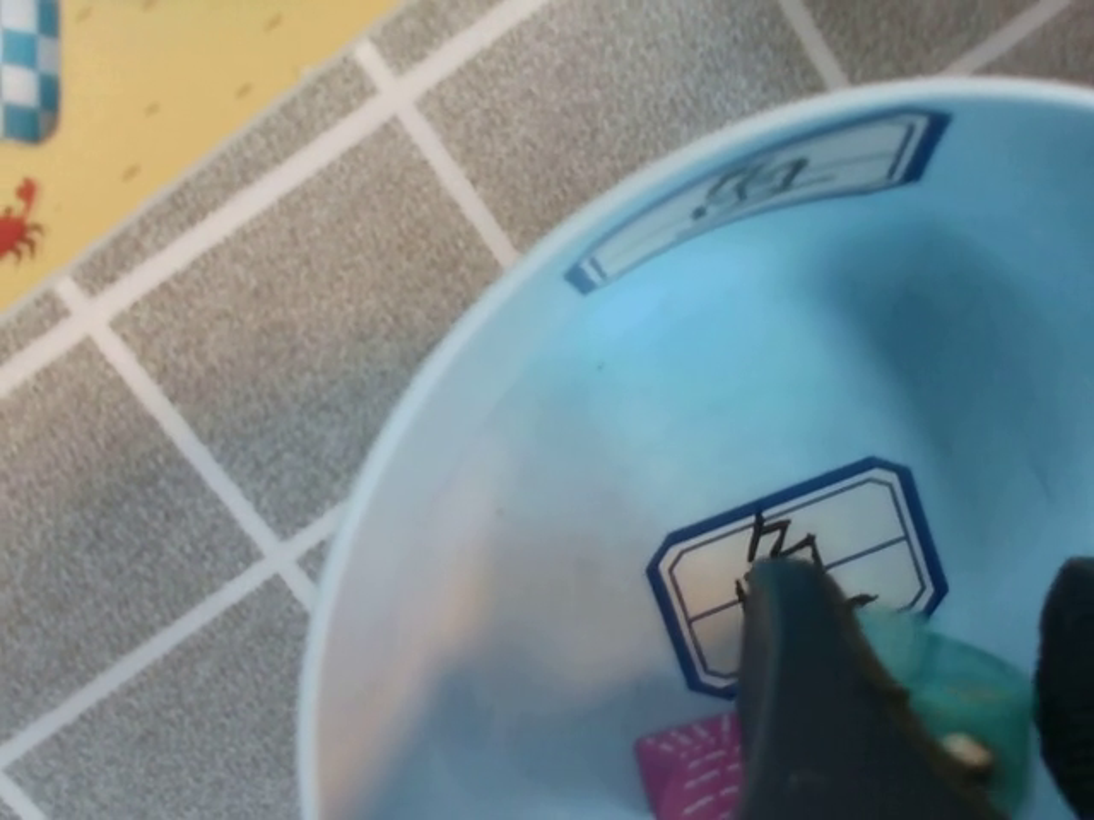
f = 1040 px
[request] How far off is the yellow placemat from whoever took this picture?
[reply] 13 cm.
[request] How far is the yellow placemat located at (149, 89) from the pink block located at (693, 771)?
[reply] 11 cm.
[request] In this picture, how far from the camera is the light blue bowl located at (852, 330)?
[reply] 14 cm.
